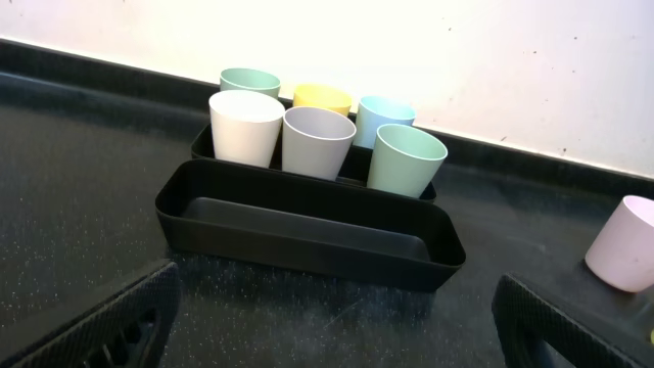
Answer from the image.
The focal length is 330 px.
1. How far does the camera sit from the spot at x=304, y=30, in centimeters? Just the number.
43.3
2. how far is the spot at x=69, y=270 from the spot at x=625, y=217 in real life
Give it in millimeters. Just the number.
503
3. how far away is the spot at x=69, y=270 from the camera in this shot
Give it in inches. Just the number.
9.6
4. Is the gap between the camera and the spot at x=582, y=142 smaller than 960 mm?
yes
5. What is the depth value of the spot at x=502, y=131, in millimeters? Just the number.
495
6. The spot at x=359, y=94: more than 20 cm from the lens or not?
yes
